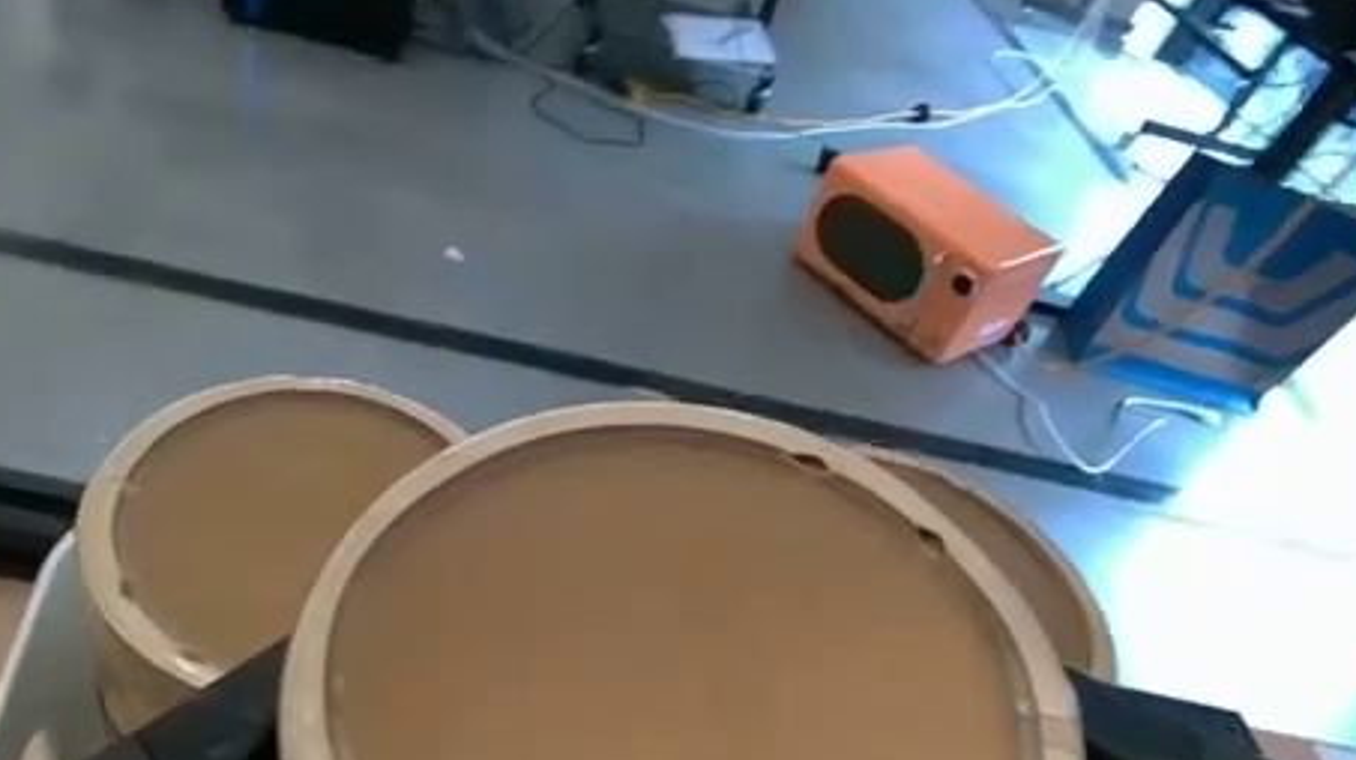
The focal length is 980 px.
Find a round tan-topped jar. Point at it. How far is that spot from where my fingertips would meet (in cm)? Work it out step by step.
Where the fingertips would meet: pixel (628, 671), depth ≈ 10.9 cm
Round tan-topped jar: pixel (672, 716), depth ≈ 8.1 cm
Forward = object depth - fingertip depth = 8.1 - 10.9 = -2.8 cm
Right of the fingertips ≈ 0.1 cm
Down from the fingertips ≈ -0.1 cm
Straight-line distance = sqrt(forward^2 + right^2 + down^2) = sqrt((-2.8)^2 + 0.1^2 + (-0.1)^2) = 2.8 cm
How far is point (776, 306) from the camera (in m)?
2.01
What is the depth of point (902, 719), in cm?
7.9
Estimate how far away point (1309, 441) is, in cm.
208.9
